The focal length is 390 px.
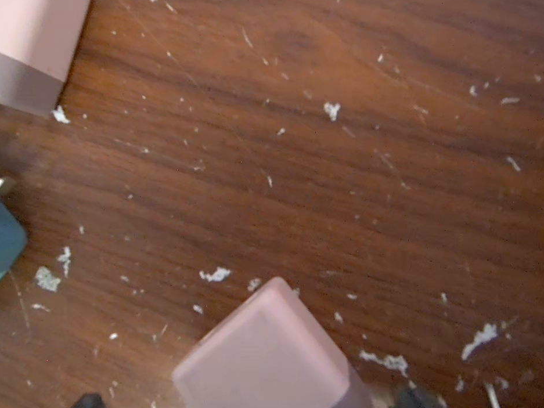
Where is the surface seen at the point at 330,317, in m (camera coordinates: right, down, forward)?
(0.019, 0.035, 0.135)

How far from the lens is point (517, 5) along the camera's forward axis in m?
0.132

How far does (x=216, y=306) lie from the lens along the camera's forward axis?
0.139 m

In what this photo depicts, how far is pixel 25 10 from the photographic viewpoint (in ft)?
0.401

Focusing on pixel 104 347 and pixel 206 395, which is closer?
pixel 206 395

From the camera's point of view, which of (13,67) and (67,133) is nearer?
(13,67)

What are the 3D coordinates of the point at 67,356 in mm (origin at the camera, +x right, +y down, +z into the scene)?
(-78, 54, 144)

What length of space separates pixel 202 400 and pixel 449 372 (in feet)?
0.257

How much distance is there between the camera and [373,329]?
0.439 feet

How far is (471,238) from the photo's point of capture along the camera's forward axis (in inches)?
5.19

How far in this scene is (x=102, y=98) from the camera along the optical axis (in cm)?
14.6

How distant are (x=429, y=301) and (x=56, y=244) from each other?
0.445ft

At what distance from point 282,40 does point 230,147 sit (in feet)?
0.131

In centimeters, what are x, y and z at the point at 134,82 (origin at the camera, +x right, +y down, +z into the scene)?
(-5.3, -4.4, 14.5)

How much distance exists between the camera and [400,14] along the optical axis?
5.34 inches

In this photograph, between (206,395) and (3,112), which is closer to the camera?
(206,395)

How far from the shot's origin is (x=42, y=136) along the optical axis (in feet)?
0.484

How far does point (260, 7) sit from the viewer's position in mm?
141

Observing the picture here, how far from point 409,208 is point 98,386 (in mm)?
126

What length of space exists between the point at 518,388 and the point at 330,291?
0.062m

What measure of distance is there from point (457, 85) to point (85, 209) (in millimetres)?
138
